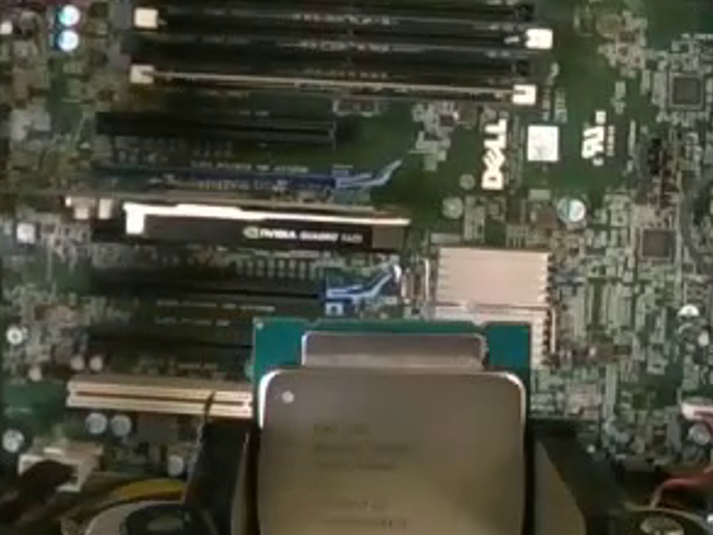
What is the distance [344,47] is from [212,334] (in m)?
0.12

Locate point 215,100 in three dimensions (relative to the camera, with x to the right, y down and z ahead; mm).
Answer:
(-54, -63, 361)

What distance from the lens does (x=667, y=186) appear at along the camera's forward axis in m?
0.37

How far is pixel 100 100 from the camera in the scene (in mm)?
360

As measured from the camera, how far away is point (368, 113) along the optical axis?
1.191 feet

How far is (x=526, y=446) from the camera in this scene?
6.42 inches

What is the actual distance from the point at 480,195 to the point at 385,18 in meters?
0.08

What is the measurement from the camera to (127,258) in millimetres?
369

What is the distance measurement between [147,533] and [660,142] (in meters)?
0.30

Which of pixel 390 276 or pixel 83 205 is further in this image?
pixel 390 276

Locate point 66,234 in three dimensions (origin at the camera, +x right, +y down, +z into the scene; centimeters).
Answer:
(-11.1, -1.3, 36.6)

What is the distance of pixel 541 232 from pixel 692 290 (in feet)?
0.21

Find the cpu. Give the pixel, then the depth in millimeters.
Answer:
[388,482], 160 millimeters

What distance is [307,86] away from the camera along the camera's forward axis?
35.7 cm

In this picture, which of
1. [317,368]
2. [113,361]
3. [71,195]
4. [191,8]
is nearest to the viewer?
[317,368]

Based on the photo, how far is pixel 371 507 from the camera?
16.1 cm

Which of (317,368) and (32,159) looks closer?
(317,368)

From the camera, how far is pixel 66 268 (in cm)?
36.9
